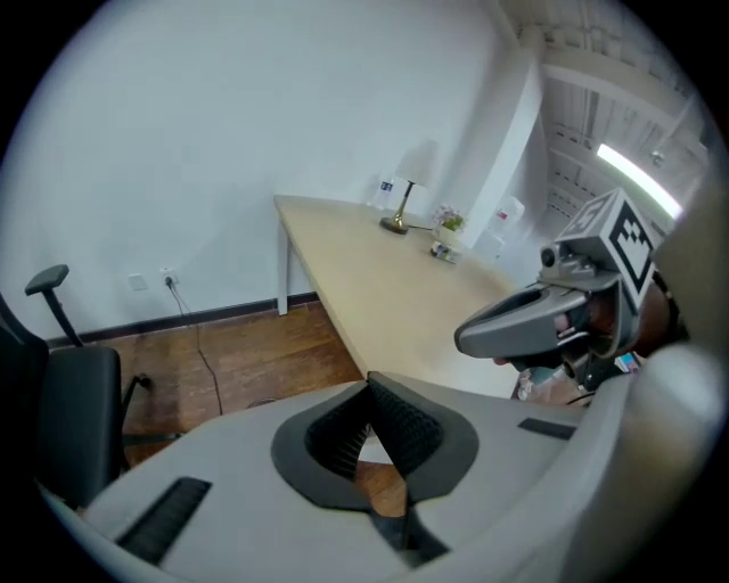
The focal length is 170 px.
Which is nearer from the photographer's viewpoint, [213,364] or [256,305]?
[213,364]

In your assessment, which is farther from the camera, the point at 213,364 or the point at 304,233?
the point at 213,364

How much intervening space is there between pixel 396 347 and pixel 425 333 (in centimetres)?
7.1

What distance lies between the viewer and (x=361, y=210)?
0.812 meters

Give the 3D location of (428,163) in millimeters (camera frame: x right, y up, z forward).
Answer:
(225, 462, 517)

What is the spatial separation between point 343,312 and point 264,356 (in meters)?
0.859

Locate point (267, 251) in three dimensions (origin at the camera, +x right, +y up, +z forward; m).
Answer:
(-0.528, 0.208, 0.820)

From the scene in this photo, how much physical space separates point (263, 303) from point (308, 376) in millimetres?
554

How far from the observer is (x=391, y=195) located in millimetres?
981

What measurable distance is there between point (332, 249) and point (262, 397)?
0.800 m

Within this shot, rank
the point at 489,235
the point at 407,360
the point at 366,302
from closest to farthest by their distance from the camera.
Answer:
the point at 407,360 < the point at 366,302 < the point at 489,235

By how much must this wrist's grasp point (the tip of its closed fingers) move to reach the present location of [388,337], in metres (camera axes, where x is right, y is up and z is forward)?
(0.025, -0.017, 0.139)

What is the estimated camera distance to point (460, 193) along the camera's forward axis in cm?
118.6

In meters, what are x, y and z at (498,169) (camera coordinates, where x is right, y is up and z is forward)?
(1.059, 0.979, 0.999)

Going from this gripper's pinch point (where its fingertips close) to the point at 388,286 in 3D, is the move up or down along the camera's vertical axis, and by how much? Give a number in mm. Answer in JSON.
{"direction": "up", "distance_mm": 62}

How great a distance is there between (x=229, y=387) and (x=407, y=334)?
3.027 ft

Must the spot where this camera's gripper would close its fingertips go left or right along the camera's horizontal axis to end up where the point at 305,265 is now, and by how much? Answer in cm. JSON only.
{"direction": "left", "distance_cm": 13.2}

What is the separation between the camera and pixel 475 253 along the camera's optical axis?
90.9 centimetres

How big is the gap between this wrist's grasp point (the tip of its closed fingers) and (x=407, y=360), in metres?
0.131

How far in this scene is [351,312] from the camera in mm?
265

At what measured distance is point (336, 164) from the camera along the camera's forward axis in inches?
27.68

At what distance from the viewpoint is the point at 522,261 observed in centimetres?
361.5

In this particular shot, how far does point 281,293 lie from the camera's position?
99.8 centimetres

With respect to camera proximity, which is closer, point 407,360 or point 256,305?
point 407,360

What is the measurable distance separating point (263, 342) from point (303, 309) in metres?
0.379

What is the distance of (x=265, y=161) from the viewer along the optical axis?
1.770ft

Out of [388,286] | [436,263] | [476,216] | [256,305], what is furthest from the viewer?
[476,216]
